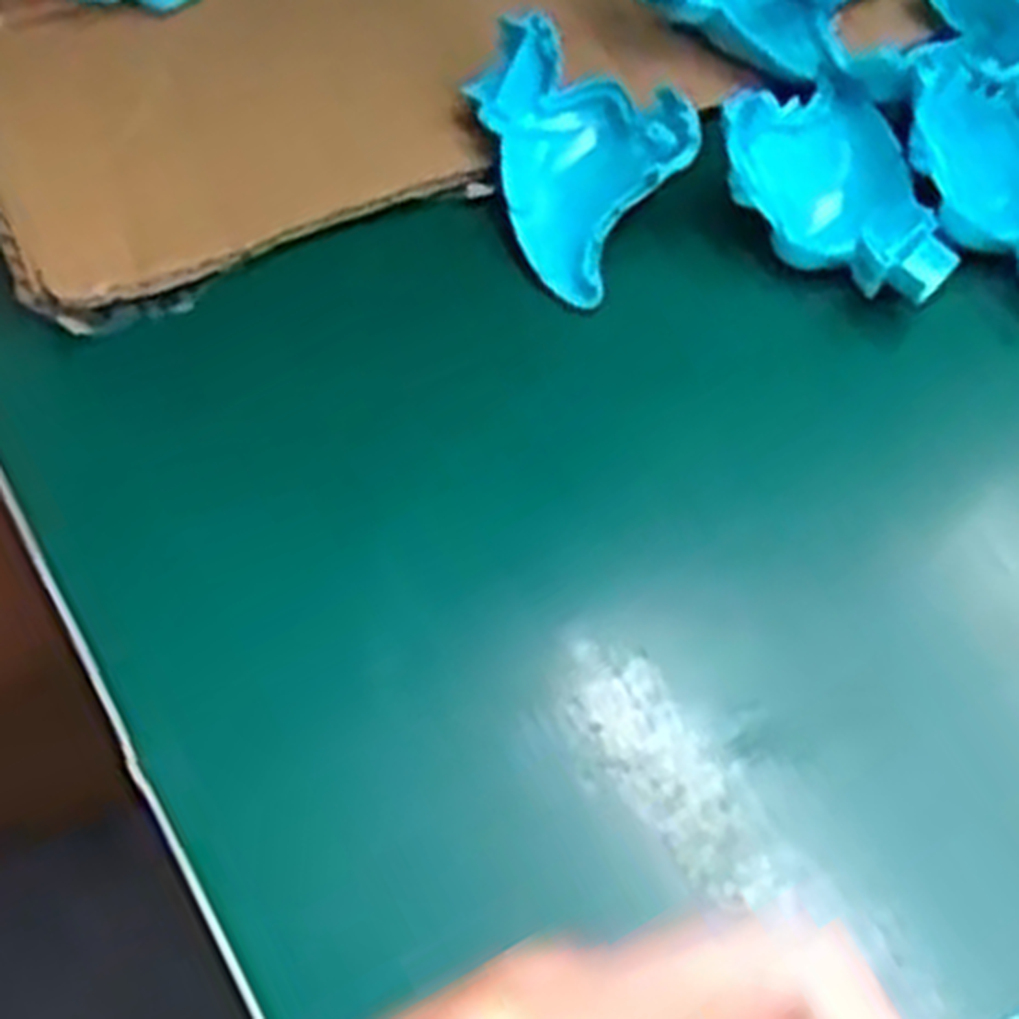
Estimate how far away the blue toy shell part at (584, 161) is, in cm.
44.5
